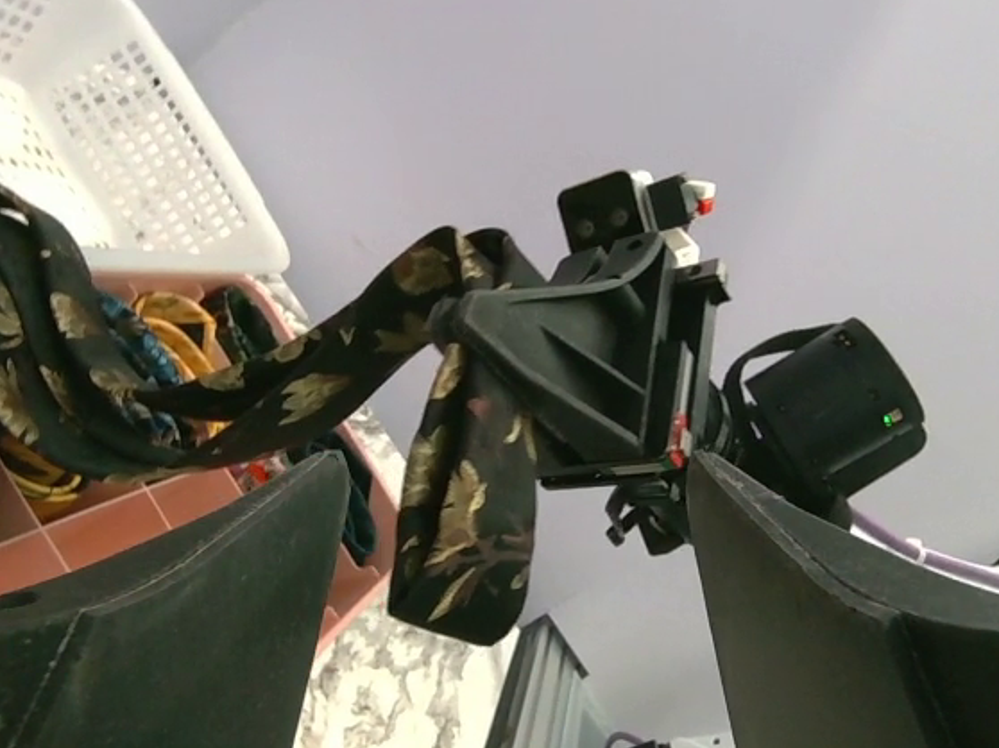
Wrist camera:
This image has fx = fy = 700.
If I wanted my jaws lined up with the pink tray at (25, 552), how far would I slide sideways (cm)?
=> For the pink tray at (25, 552): 20.2 cm to the left.
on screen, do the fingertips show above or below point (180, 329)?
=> The fingertips appear below point (180, 329) in the photo.
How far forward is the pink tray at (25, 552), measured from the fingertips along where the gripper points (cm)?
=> Roughly 4.5 cm ahead of the tips.
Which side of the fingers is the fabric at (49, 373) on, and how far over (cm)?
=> Maybe 18.3 cm to the left.
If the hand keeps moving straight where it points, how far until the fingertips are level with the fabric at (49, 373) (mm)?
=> Estimated 92 mm.
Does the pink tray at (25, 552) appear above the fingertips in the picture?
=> No.
